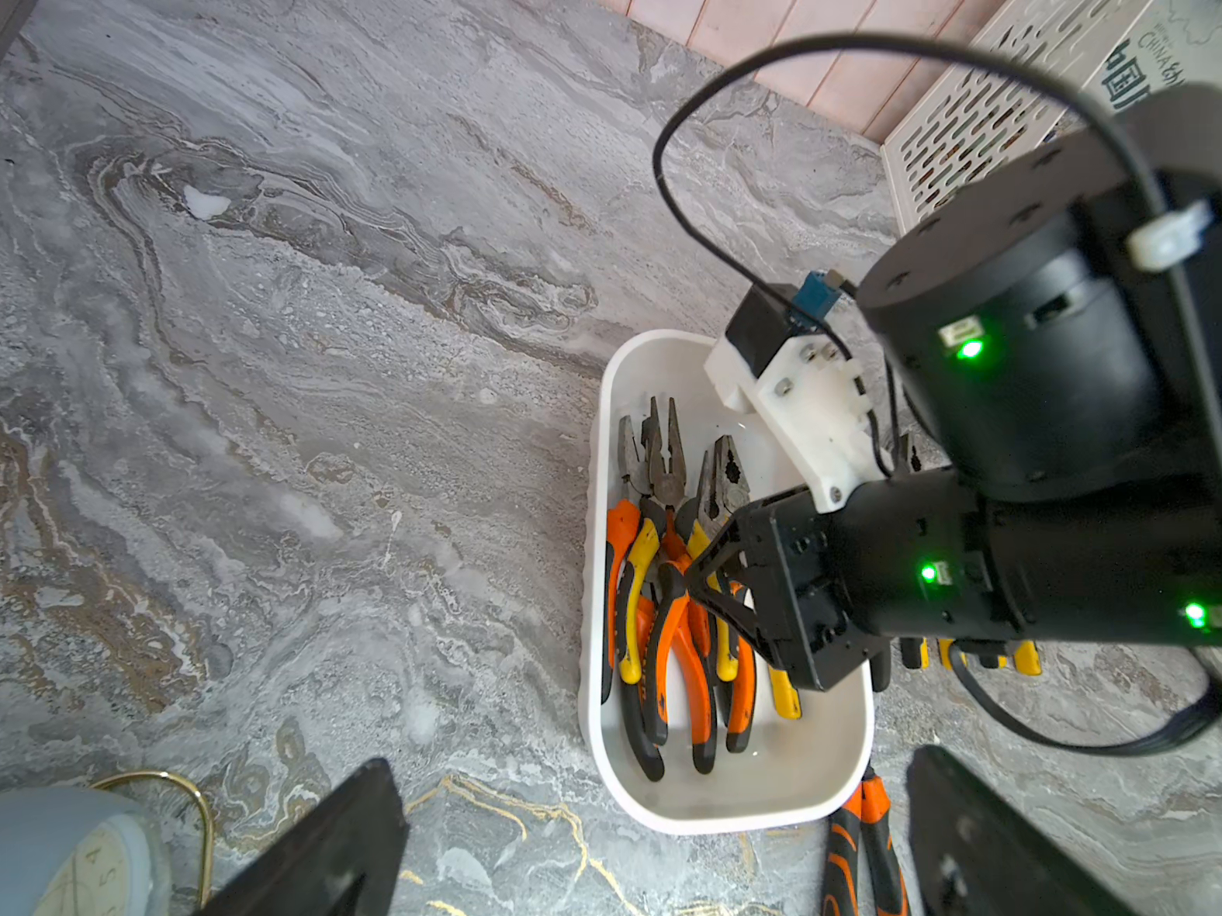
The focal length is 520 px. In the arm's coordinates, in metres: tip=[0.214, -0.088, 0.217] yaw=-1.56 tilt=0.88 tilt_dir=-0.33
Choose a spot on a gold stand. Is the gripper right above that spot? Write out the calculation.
Gold stand: pixel (206, 821)
Where the gripper would land: (506, 711)
Error right in the picture ≈ -0.121 m
Error up in the picture ≈ -0.039 m
Picture right, in the arm's axes = (cos(yaw), sin(yaw)) = (cos(-1.56), sin(-1.56)) = (0.011, -1.000)
Picture up, in the arm's axes = (-sin(yaw), cos(yaw)) = (1.000, 0.011)
Move = error right × picture right + error up × picture up = -0.121 × (0.011, -1.000) + (-0.039) × (1.000, 0.011) = (-0.040, 0.121) m
Goal = tip + move = (0.214, -0.088) + (-0.040, 0.121) = (0.174, 0.033) m
Distance to move = √((-0.040)² + 0.121²) = 0.127 m
Lined up (within 0.02 m)? 0.127 ≥ 0.02, so no
